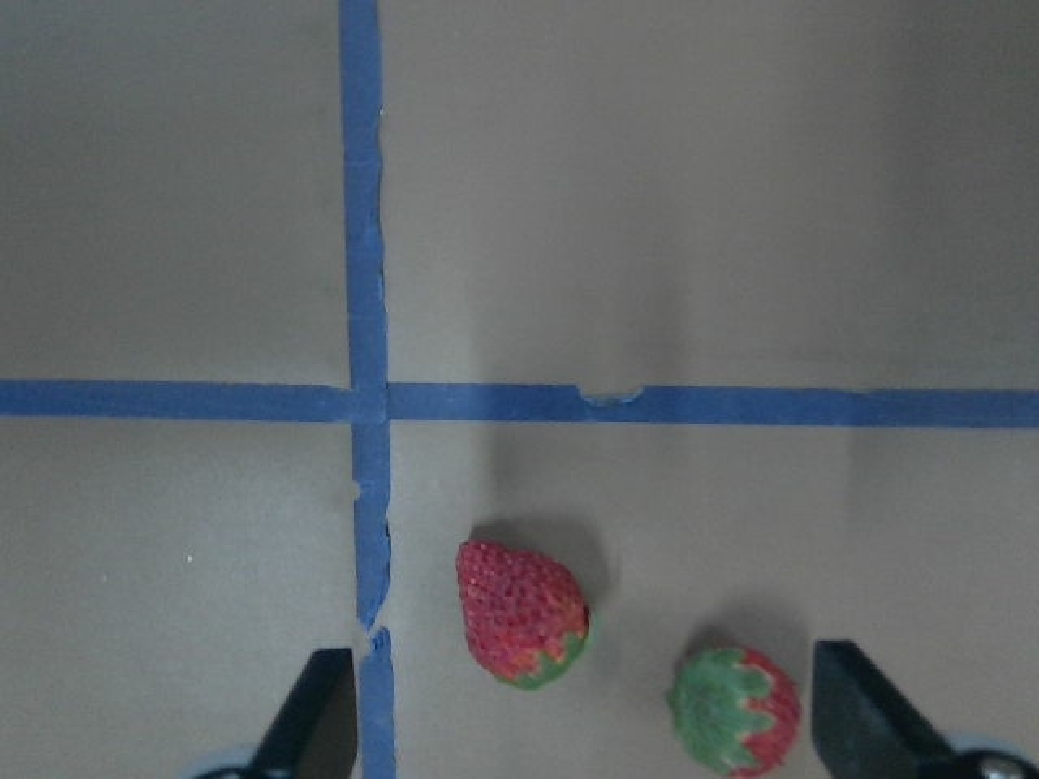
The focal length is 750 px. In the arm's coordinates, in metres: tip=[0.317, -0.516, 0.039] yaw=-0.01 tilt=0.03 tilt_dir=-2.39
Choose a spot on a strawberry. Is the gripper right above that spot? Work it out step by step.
Strawberry: pixel (525, 609)
Spot straight below the gripper: (575, 620)
Offset right in the picture ≈ -0.012 m
Offset up in the picture ≈ 0.004 m
Picture right, in the arm's axes = (cos(yaw), sin(yaw)) = (cos(-0.01), sin(-0.01)) = (1.000, -0.010)
Picture up, in the arm's axes = (-sin(yaw), cos(yaw)) = (0.010, 1.000)
Move = offset right · picture right + offset up · picture up = -0.012 · (1.000, -0.010) + 0.004 · (0.010, 1.000) = (-0.012, 0.004) m
Target = tip + move = (0.317, -0.516) + (-0.012, 0.004) = (0.305, -0.512) m
Distance to move = √((-0.012)² + 0.004²) = 0.013 m
Lined up (within 0.02 m)? 0.013 < 0.02, so yes
